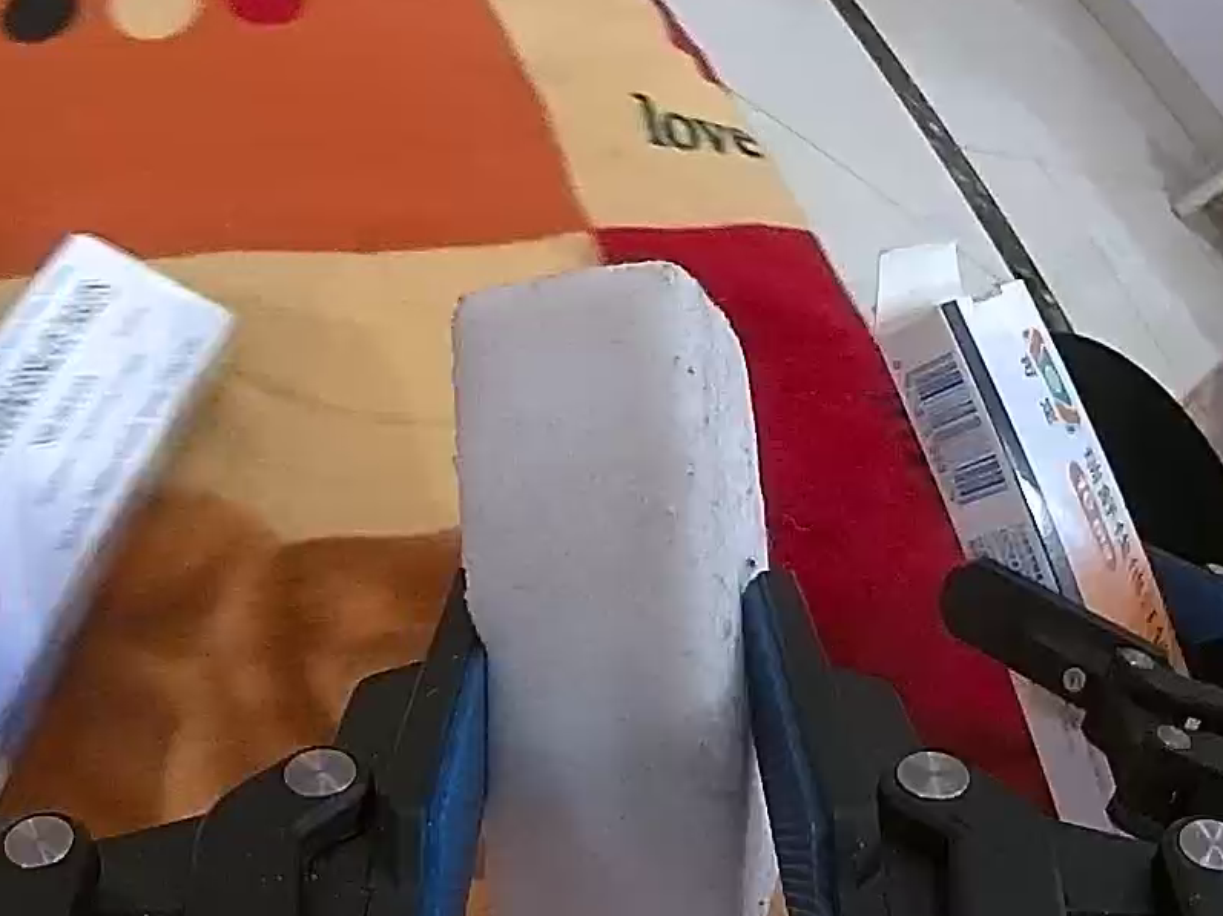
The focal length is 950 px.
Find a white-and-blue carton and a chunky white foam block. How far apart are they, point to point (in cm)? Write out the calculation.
White-and-blue carton: pixel (23, 554), depth ≈ 15.2 cm
Chunky white foam block: pixel (606, 600), depth ≈ 8.7 cm
Difference in the image plane ≈ 11.3 cm
Depth difference = 15.2 − 8.7 = 6.5 cm
Total distance = √(difference in the image plane² + depth difference²) = √(11.3² + 6.5²) = 13.0 cm
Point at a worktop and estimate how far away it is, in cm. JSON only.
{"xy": [361, 94], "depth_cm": 28.6}
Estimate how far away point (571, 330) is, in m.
0.092
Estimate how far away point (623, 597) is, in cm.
8.7
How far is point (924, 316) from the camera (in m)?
0.204
